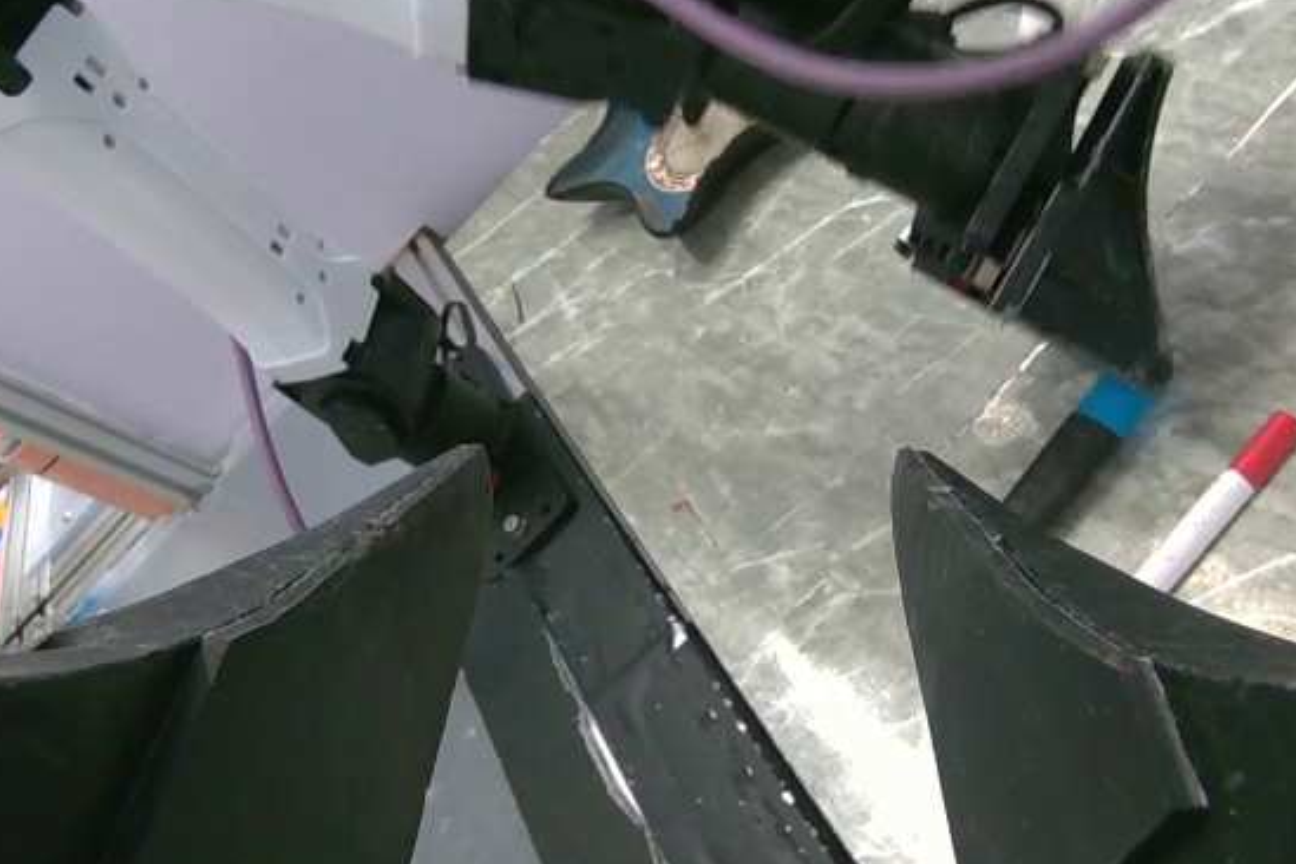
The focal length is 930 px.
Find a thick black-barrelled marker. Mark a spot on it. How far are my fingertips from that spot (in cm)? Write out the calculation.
Where the fingertips would meet: at (685, 471), depth ≈ 14.9 cm
Thick black-barrelled marker: at (1096, 430), depth ≈ 37.3 cm
Forward = object depth - fingertip depth = 37.3 - 14.9 = 22.4 cm
Right of the fingertips ≈ 15.8 cm
Down from the fingertips ≈ 1.2 cm
Total distance = √(forward² + right² + down²) = √(22.4² + 15.8² + 1.2²) = 27.4 cm
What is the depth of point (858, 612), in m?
0.410
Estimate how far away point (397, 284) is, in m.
0.525
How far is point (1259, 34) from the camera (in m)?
0.447
